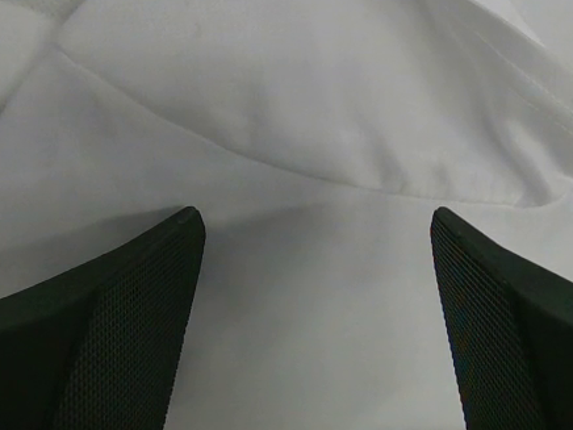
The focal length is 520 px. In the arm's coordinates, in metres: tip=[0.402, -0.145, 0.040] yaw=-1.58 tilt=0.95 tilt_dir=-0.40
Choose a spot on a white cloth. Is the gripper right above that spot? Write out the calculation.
White cloth: pixel (287, 50)
Where the gripper would land: (283, 210)
Error right in the picture ≈ 0.001 m
Error up in the picture ≈ 0.052 m
Picture right, in the arm's axes = (cos(yaw), sin(yaw)) = (cos(-1.58), sin(-1.58)) = (-0.009, -1.000)
Picture up, in the arm's axes = (-sin(yaw), cos(yaw)) = (1.000, -0.009)
Move = error right × picture right + error up × picture up = 0.001 × (-0.009, -1.000) + 0.052 × (1.000, -0.009) = (0.052, -0.001) m
New position = tip + move = (0.402, -0.145) + (0.052, -0.001) = (0.454, -0.146) m
Distance to move = √(0.052² + (-0.001)²) = 0.052 m
Lined up (within 0.02 m)? 0.052 ≥ 0.02, so no
